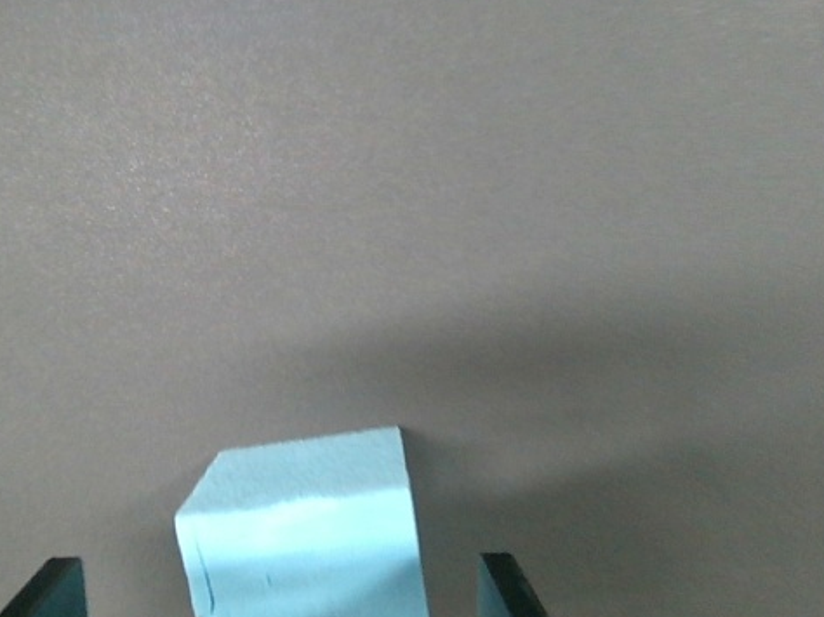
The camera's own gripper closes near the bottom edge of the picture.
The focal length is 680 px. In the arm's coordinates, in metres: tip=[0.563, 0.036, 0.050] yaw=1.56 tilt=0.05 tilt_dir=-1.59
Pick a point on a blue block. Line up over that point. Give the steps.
Blue block: pixel (313, 590)
Where the gripper would land: (284, 599)
Error right in the image ≈ 0.007 m
Error up in the image ≈ 0.006 m
Image right, in the arm's axes = (cos(yaw), sin(yaw)) = (cos(1.56), sin(1.56)) = (0.011, 1.000)
Image up, in the arm's axes = (-sin(yaw), cos(yaw)) = (-1.000, 0.011)
Move = error right * image right + error up * image up = 0.007 * (0.011, 1.000) + 0.006 * (-1.000, 0.011) = (-0.006, 0.007) m
Target = tip + move = (0.563, 0.036) + (-0.006, 0.007) = (0.557, 0.043) m
Length of the move = sqrt((-0.006)^2 + 0.007^2) = 0.009 m
Lined up already (within 0.02 m)? 0.009 < 0.02, so yes
